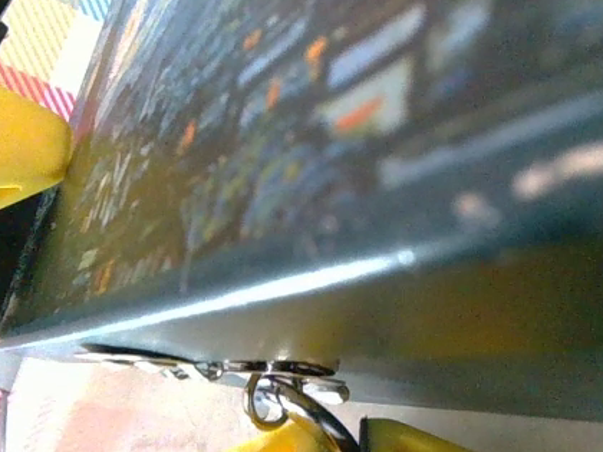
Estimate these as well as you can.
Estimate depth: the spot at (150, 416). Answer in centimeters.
The spot at (150, 416) sits about 24.7 centimeters away.

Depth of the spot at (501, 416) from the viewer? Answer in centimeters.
It's 9.9 centimeters away.

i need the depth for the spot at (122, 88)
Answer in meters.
0.094 meters from the camera.

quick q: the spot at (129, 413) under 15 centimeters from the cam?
no

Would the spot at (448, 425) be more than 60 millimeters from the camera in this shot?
yes

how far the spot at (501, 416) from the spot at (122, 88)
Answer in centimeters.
Estimated: 8.7 centimeters.

